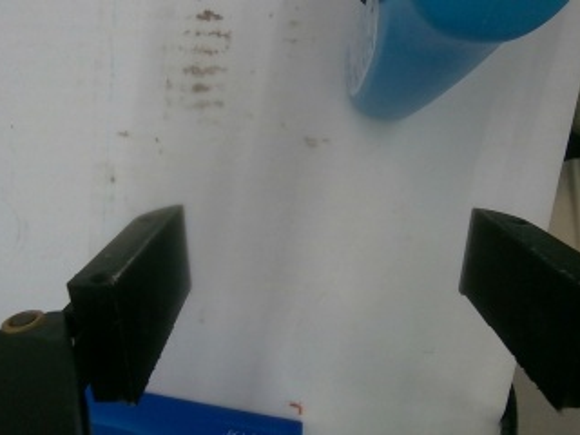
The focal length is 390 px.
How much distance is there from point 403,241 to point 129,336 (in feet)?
0.725

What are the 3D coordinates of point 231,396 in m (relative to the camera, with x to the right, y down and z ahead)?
(-0.043, 0.130, 0.284)

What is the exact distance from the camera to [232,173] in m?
0.263

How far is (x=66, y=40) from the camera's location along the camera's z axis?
10.11 inches

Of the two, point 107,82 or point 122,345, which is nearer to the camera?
point 122,345

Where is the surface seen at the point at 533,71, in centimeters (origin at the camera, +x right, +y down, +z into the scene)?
(15.4, -9.2, 24.8)

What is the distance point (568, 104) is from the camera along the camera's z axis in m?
0.250

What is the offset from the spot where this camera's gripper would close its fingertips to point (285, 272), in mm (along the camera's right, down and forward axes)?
(-12, 30, 157)

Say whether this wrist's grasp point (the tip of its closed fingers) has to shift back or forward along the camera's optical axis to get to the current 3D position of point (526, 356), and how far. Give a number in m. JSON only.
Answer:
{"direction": "back", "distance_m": 0.031}

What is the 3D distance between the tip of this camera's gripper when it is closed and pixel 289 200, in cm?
15.2

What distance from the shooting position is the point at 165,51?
0.255 metres

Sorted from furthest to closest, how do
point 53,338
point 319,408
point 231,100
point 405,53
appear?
point 319,408 → point 231,100 → point 405,53 → point 53,338

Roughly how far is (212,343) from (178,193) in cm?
10.9

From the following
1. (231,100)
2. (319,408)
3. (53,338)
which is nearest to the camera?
(53,338)

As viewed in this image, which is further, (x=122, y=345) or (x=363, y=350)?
(x=363, y=350)

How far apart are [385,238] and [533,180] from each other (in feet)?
0.338

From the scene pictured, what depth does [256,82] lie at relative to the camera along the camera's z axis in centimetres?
25.5

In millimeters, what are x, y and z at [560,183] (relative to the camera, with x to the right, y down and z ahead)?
(282, -35, 408)

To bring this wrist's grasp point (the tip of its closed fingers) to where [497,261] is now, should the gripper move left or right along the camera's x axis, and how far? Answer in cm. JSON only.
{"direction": "right", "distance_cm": 3.9}

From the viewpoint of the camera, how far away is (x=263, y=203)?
0.265 metres

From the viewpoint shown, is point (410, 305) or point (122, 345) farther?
point (410, 305)

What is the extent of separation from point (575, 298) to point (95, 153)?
0.902ft

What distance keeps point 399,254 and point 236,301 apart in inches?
4.59

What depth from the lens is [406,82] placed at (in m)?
0.156

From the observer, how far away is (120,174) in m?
0.267

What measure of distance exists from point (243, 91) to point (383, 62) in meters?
0.128

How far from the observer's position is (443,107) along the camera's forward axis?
25.3 centimetres
